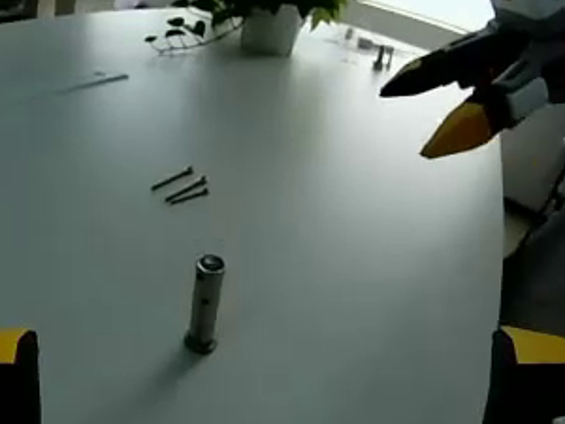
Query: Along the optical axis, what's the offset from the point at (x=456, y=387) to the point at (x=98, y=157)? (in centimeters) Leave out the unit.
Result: 13.5
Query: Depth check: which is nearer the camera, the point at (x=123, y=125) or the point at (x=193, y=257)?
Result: point at (x=193, y=257)
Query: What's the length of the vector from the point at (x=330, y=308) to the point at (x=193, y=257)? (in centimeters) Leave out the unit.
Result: 10.2
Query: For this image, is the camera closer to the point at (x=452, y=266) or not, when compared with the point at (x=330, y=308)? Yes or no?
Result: No
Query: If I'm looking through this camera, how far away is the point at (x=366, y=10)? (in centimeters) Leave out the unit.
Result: 225.8
